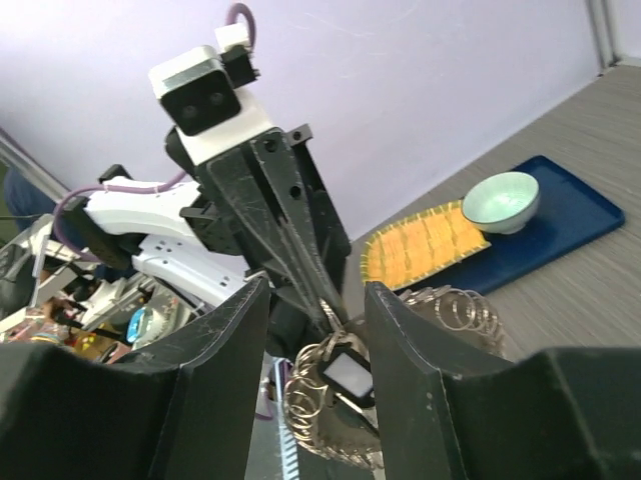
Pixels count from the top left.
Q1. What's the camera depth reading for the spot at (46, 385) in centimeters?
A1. 3.5 cm

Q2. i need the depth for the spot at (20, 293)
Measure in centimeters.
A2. 61.6 cm

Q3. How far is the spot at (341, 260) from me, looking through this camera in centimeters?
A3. 26.8 cm

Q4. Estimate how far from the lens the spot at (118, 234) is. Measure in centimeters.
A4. 51.1 cm

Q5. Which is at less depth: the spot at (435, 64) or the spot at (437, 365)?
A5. the spot at (437, 365)

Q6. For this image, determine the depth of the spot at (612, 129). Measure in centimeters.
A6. 62.1 cm

